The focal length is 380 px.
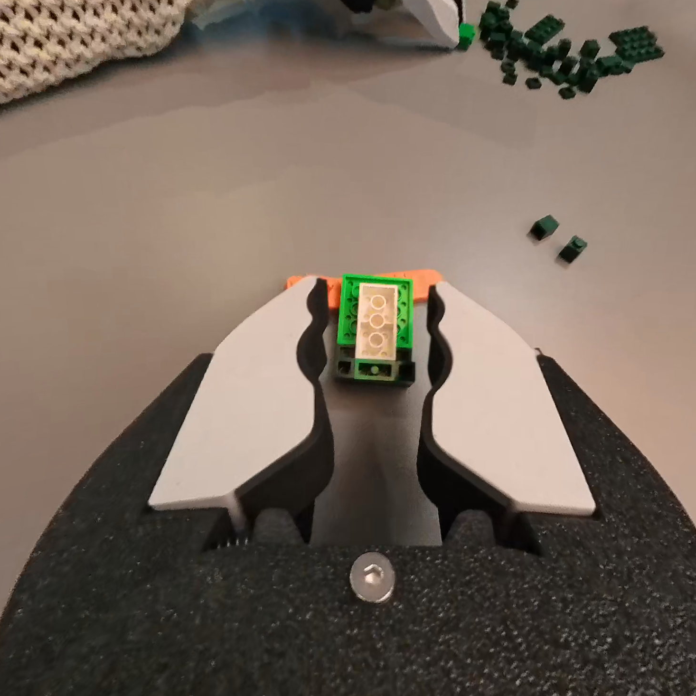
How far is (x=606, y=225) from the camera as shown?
7.59 inches

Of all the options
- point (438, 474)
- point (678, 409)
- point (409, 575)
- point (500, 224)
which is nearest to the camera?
point (409, 575)

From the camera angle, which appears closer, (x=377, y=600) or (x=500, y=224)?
(x=377, y=600)

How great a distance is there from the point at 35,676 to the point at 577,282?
8.35 inches

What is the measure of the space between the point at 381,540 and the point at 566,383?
0.10m

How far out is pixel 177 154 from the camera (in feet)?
0.69

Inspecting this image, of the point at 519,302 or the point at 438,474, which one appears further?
the point at 519,302

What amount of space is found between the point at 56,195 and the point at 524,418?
24.0cm

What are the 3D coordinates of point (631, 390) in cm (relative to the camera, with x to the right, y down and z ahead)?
(12.7, 1.9, 16.3)

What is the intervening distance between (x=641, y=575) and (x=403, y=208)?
0.591 feet

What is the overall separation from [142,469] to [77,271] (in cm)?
15.6

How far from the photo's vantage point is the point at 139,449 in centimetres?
7.5

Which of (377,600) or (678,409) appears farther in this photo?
(678,409)

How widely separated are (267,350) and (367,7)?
0.832ft

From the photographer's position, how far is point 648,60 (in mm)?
240

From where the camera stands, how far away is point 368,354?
0.15 metres

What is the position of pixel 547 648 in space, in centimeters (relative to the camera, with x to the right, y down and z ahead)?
(2.3, 3.4, 4.5)

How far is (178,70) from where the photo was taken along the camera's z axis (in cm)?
23.4

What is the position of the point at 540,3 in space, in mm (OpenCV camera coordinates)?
(152, -270, 263)

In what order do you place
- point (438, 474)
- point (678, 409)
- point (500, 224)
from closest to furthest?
point (438, 474) < point (678, 409) < point (500, 224)

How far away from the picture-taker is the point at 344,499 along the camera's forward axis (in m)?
0.15

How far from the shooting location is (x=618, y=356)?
0.17m

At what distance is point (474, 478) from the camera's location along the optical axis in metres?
0.07
